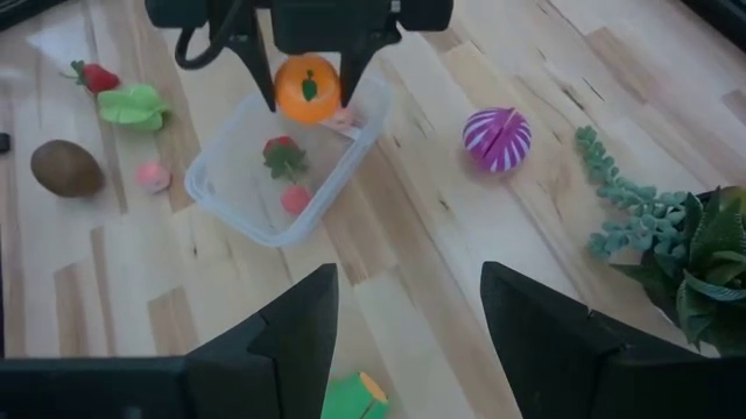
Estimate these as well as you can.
Once the picture is given a quarter turn to the left, is the strawberry located at (296, 197) positioned lower or higher than the purple striped ball?
Lower
If the purple striped ball had been mistakenly moved to exactly where the strawberry located at (296, 197) is, which way would it need to go back in the image, left or right?
Right
